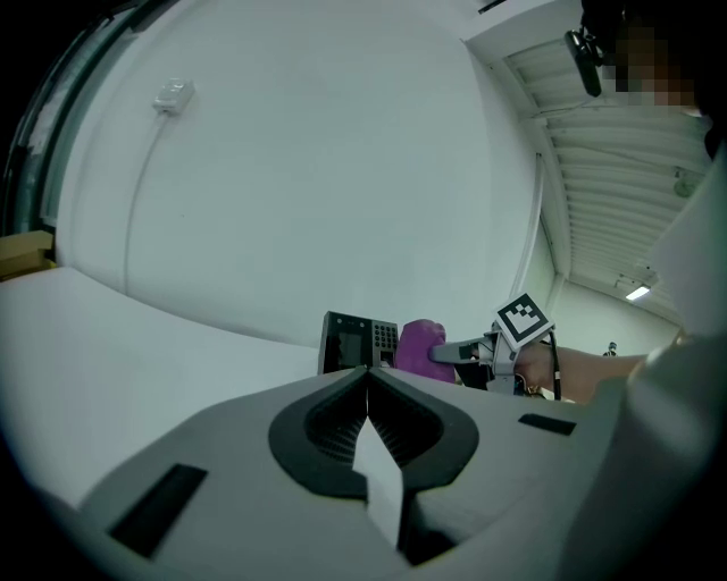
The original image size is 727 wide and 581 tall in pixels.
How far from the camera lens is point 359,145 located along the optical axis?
15.27 inches

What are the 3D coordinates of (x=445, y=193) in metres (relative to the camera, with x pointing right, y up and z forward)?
(0.300, 0.357, 0.559)

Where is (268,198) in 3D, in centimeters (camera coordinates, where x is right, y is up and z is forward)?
(-22.5, 21.1, 34.0)

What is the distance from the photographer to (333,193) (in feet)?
1.317

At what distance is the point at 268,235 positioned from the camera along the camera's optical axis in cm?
36.5

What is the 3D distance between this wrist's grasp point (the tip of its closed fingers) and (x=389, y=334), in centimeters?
24.7

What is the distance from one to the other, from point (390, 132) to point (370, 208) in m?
0.256

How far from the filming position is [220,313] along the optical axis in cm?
35.4

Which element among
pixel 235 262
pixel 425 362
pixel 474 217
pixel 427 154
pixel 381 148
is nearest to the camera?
pixel 425 362

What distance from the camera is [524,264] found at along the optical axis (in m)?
1.092

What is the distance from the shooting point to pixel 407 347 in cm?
30.0

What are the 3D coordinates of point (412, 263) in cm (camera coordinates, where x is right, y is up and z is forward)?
(16.4, 8.6, 57.7)

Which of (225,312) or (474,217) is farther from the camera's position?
(474,217)

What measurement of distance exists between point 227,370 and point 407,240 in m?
0.562

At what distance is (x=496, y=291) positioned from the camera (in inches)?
38.77

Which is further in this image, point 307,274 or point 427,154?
point 427,154

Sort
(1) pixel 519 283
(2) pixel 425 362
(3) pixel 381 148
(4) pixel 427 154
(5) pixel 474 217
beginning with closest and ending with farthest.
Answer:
1. (2) pixel 425 362
2. (3) pixel 381 148
3. (4) pixel 427 154
4. (5) pixel 474 217
5. (1) pixel 519 283

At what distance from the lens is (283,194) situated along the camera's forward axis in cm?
35.2

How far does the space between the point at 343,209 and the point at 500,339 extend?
0.435 metres

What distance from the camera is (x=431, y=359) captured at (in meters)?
0.278

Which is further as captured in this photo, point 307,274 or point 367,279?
point 367,279

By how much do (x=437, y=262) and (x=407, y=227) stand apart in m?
0.205

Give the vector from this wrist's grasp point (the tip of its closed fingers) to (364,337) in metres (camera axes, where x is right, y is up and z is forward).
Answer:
(-0.011, -0.040, 0.208)

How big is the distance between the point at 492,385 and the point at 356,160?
1.857 feet

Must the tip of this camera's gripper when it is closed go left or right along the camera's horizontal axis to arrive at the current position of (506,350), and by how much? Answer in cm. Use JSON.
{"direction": "right", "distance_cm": 17.5}

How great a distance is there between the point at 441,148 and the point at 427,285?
1.732 ft

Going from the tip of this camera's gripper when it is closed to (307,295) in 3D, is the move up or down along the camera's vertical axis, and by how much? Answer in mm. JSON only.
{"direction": "up", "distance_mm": 34}
